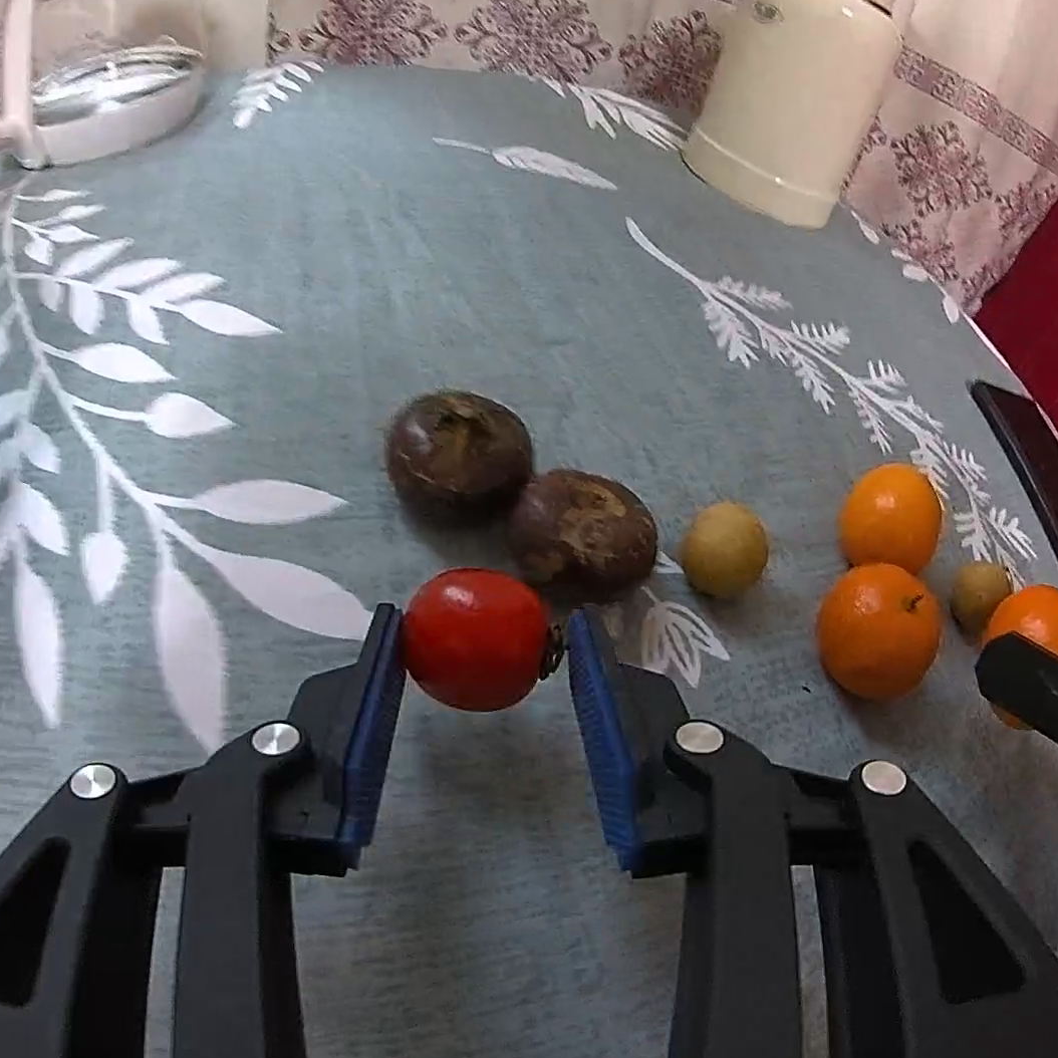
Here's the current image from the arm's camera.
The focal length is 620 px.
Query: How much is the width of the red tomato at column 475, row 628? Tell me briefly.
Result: Around 2.7 centimeters across.
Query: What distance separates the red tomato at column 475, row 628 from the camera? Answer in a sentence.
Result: I'd say 10.8 centimeters.
